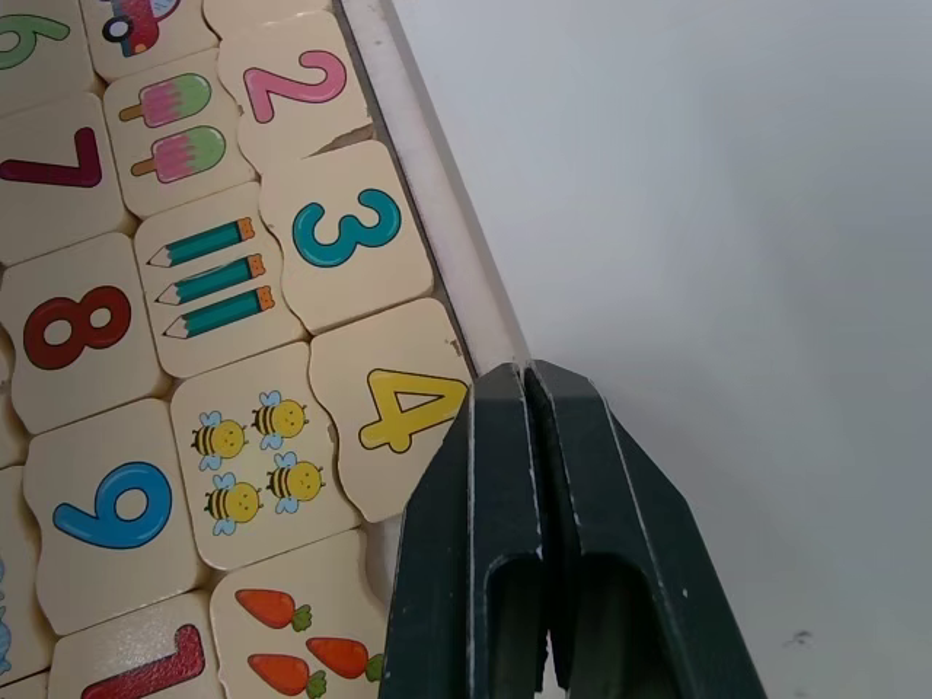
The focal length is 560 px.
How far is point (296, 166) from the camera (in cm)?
11.5
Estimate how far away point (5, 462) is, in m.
0.104
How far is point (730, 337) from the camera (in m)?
0.104
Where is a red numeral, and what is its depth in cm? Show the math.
Location: (50, 357)
Opposite edges: (24, 348), (128, 301)
Span in the image = sqrt((128 - 24)^2 + (348 - 301)^2) = 114 px
Real span: about 2.2 cm
Depth = focal length * real span / span in the image = 560 * 2.2 / 114 = 10.8 cm
